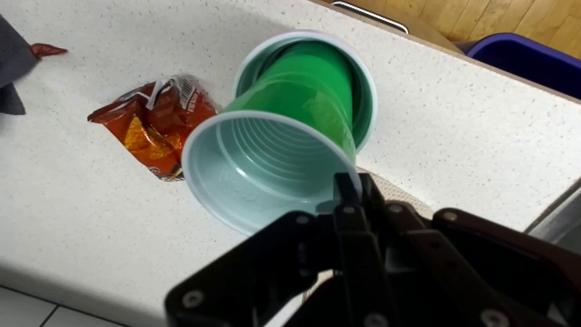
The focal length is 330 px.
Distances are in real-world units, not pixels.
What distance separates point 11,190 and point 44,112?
0.170m

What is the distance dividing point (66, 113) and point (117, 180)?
0.332 ft

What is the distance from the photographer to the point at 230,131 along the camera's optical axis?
0.190m

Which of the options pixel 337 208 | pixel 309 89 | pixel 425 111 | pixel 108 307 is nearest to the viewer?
pixel 337 208

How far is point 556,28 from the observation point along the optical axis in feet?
3.140

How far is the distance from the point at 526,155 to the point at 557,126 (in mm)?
37

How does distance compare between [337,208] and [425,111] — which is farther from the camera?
[425,111]

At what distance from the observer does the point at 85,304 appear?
61.6cm

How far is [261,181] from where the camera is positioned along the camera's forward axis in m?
0.200

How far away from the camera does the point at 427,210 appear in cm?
37.5

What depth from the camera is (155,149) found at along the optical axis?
1.012ft

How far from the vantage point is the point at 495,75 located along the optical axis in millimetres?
307

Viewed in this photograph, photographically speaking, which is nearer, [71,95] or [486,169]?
[486,169]

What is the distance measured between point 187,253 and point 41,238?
247mm

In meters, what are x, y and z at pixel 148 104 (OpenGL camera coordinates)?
(-0.136, 0.056, -0.313)

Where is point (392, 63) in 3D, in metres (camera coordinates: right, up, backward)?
(0.095, 0.094, -0.315)

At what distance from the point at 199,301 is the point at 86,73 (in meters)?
0.374

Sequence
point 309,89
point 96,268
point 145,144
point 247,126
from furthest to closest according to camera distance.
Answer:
point 96,268 > point 145,144 > point 247,126 > point 309,89

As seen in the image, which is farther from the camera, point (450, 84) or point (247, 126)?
point (450, 84)

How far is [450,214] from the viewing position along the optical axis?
4.76 inches

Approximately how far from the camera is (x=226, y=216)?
183 millimetres

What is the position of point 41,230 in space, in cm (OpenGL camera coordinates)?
(-39.4, -10.5, -52.4)

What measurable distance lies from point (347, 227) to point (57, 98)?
1.365 ft
